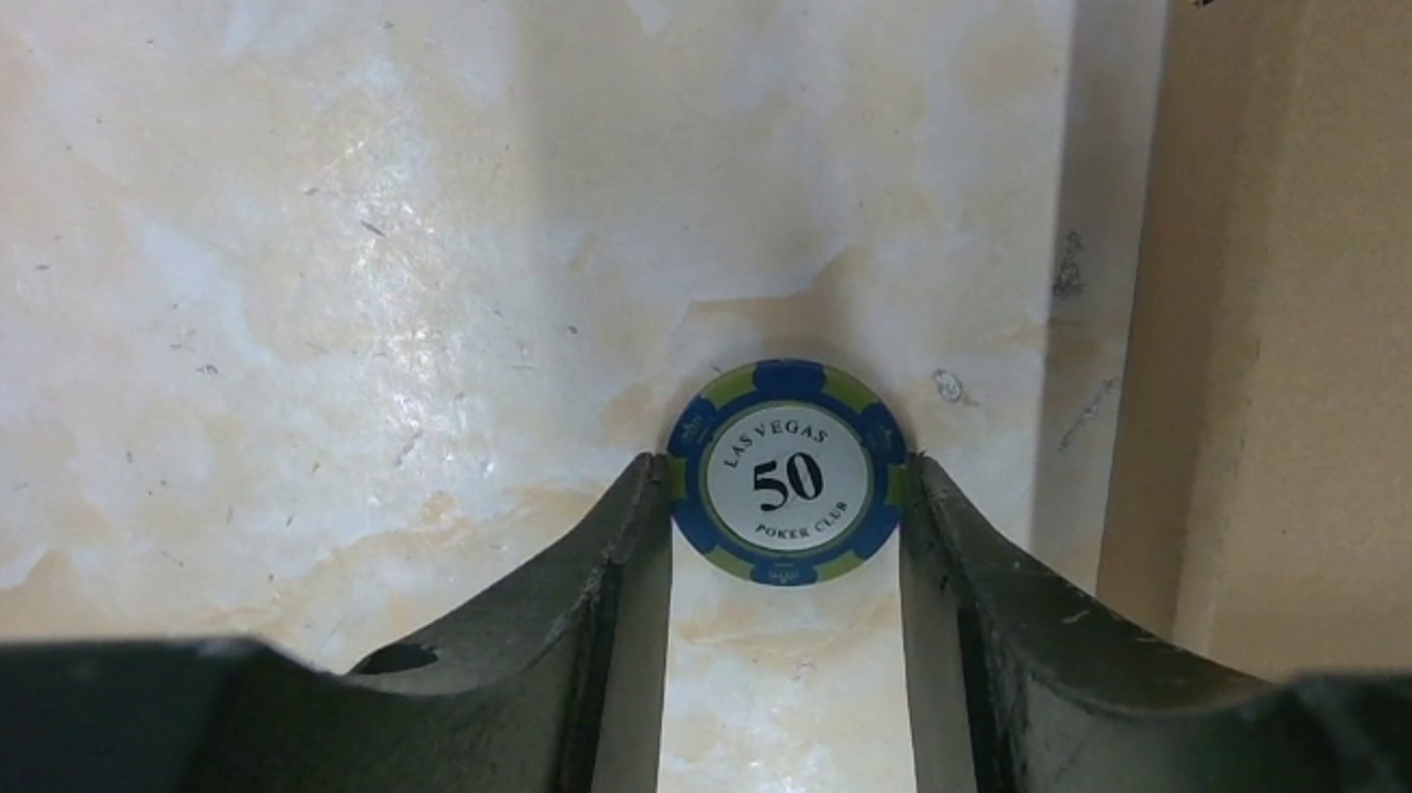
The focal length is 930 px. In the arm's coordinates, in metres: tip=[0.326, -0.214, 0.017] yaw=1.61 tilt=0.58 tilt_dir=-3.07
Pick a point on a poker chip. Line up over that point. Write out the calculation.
Poker chip: pixel (790, 447)
Where the gripper would land: (788, 481)
Offset right in the image: about 0.000 m
Offset up in the image: about 0.006 m
Image right, in the arm's axes = (cos(yaw), sin(yaw)) = (cos(1.61), sin(1.61)) = (-0.039, 0.999)
Image up, in the arm's axes = (-sin(yaw), cos(yaw)) = (-0.999, -0.039)
Move = offset right * image right + offset up * image up = 0.000 * (-0.039, 0.999) + 0.006 * (-0.999, -0.039) = (-0.006, 0.000) m
New position = tip + move = (0.326, -0.214) + (-0.006, 0.000) = (0.320, -0.214) m
Distance to move = sqrt((-0.006)^2 + 0.000^2) = 0.006 m
Lined up already (within 0.02 m)? 0.006 < 0.02, so yes
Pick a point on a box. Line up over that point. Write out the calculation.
Box: pixel (1400, 481)
Where the gripper would land: (788, 481)
Offset right in the image: about 0.100 m
Offset up in the image: about -0.001 m
Image right, in the arm's axes = (cos(yaw), sin(yaw)) = (cos(1.61), sin(1.61)) = (-0.039, 0.999)
Image up, in the arm's axes = (-sin(yaw), cos(yaw)) = (-0.999, -0.039)
Move = offset right * image right + offset up * image up = 0.100 * (-0.039, 0.999) + (-0.001) * (-0.999, -0.039) = (-0.003, 0.100) m
New position = tip + move = (0.326, -0.214) + (-0.003, 0.100) = (0.323, -0.114) m
Distance to move = sqrt((-0.003)^2 + 0.100^2) = 0.100 m
Lined up already (within 0.02 m)? 0.100 >= 0.02, so no
